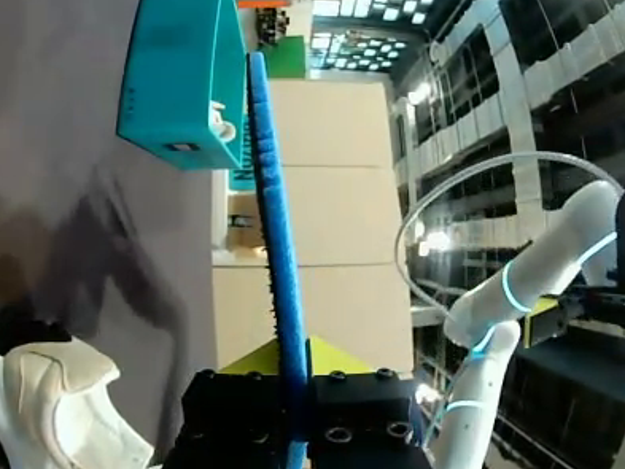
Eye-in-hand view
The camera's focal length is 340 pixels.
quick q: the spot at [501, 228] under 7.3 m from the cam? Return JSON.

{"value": true}

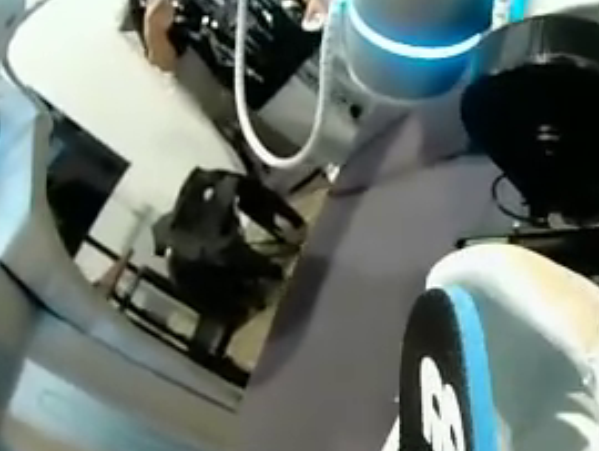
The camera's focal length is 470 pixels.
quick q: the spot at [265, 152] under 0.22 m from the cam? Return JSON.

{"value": false}

